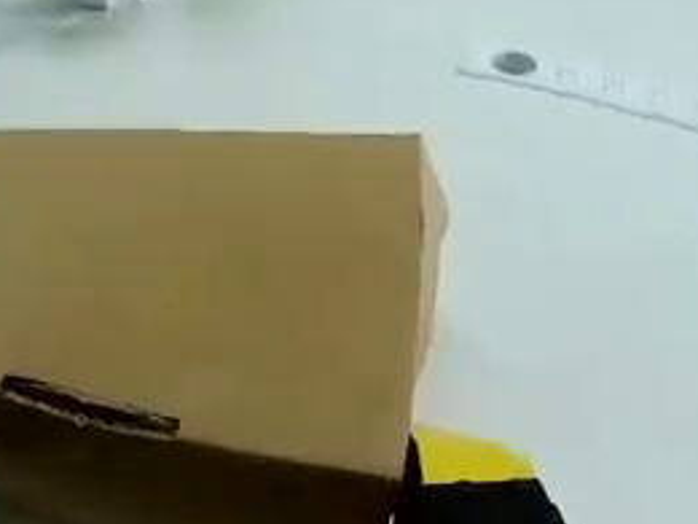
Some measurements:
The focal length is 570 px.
- Who's closer to the camera, the point at <269, 307> or the point at <575, 390>?
[A] the point at <269, 307>
[B] the point at <575, 390>
- [A]
- Estimate depth: the point at <191, 393>.
[A] 15.9 centimetres
[B] 7.0 centimetres
[C] 10.6 centimetres
[D] 23.9 centimetres
- [C]
- Estimate the distance that separates the point at <575, 390> and the point at <186, 482>.
[A] 6.9 centimetres
[B] 11.6 centimetres
[C] 19.7 centimetres
- [C]
